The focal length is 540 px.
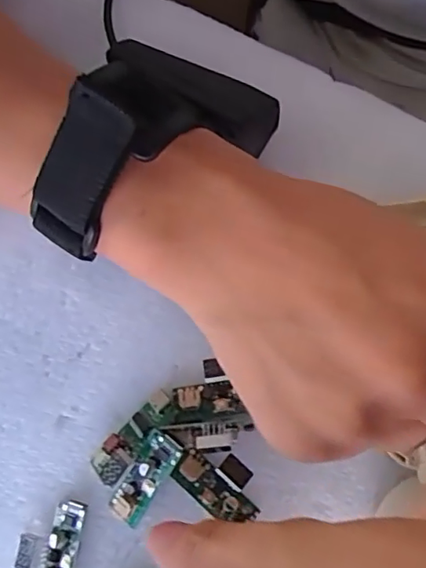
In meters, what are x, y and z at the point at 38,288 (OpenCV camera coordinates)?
(-0.073, 0.002, 0.231)

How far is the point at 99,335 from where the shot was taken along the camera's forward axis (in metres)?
0.23

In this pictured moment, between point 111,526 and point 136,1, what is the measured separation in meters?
0.23

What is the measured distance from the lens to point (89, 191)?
0.556 feet

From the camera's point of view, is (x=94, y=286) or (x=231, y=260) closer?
(x=231, y=260)

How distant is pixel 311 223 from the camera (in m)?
0.16

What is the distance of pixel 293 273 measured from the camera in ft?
0.51

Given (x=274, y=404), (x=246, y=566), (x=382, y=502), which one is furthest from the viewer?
(x=382, y=502)

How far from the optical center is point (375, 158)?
245 mm

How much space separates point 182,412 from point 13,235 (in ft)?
0.34

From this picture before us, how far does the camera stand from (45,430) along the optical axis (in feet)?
0.73

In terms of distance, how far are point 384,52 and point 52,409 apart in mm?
329

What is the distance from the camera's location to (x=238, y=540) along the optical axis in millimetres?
144

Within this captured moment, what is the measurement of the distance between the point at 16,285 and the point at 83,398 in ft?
0.18

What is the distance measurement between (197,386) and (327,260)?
9.1 cm

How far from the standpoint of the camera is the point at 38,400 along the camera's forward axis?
0.22 m

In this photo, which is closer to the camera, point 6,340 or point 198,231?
point 198,231

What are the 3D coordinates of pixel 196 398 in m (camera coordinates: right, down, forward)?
(-0.006, 0.044, 0.211)

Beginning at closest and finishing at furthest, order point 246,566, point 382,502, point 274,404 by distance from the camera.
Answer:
point 246,566, point 274,404, point 382,502

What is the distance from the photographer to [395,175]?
244mm

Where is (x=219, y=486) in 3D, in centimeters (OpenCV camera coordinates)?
(0.2, 7.8, 21.0)

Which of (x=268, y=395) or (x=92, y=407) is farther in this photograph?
(x=92, y=407)

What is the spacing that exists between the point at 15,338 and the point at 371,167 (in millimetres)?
173
